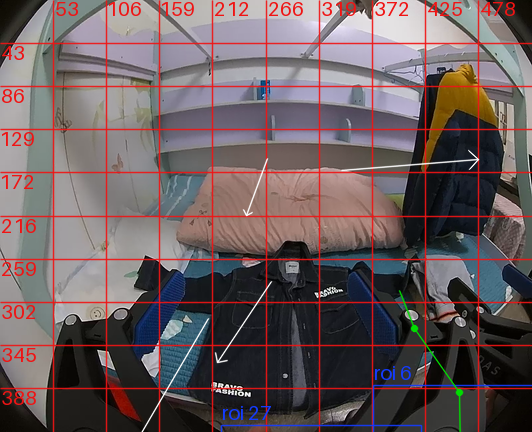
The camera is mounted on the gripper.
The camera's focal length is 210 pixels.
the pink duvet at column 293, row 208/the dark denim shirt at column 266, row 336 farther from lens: The pink duvet.
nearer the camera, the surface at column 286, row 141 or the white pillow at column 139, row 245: The white pillow at column 139, row 245.
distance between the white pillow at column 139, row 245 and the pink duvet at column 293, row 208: 620 mm.
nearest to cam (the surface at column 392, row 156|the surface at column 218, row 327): The surface at column 218, row 327.
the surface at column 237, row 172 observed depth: 988 mm.
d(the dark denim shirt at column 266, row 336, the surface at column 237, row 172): 756 mm.
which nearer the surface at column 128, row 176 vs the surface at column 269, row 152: The surface at column 128, row 176.
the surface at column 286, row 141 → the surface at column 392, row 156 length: 798 mm.
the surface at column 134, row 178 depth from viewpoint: 937 mm.
